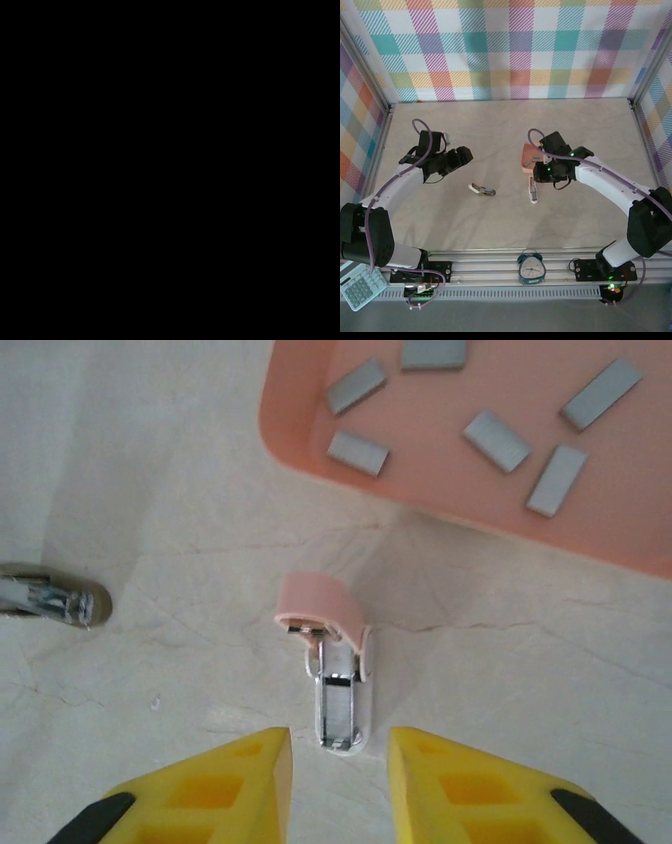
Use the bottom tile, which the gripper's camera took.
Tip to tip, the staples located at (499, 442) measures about 2.7 centimeters.
